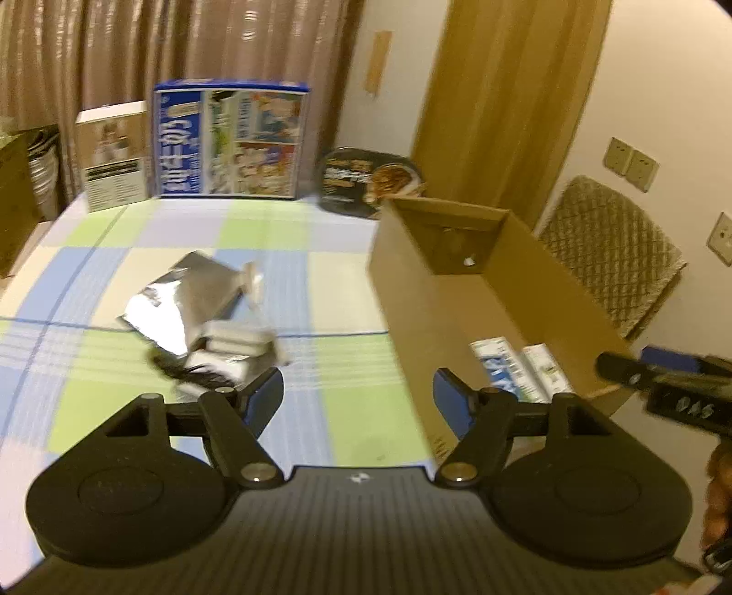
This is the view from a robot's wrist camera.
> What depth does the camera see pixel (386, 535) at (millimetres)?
45
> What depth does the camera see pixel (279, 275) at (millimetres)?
473
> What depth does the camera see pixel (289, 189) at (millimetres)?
631
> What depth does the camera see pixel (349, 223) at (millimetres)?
625
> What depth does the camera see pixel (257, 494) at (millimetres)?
53
